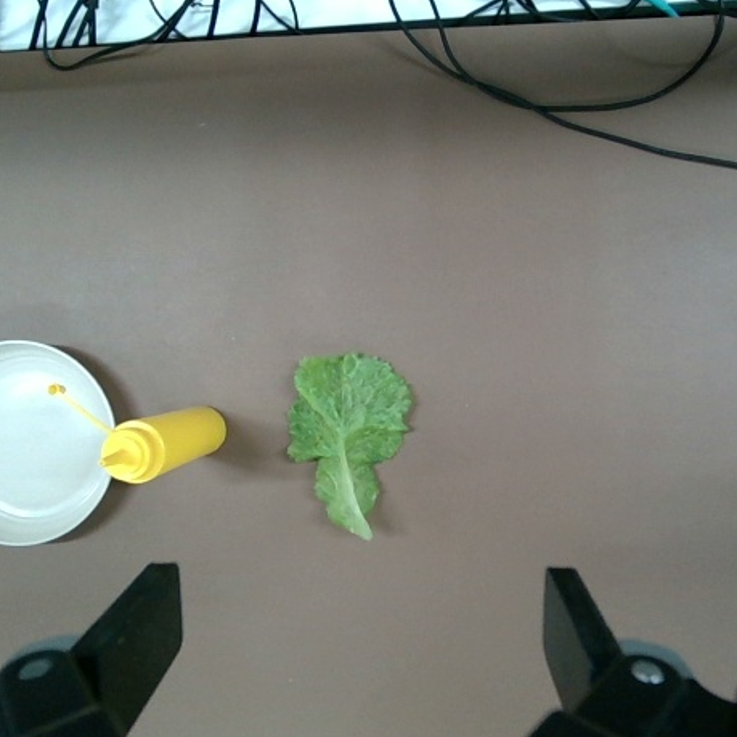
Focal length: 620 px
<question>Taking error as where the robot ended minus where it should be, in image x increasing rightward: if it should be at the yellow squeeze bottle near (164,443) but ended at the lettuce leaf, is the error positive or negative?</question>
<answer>positive</answer>
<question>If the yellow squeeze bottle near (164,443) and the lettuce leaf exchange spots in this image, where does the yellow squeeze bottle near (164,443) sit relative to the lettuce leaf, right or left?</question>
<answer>right</answer>
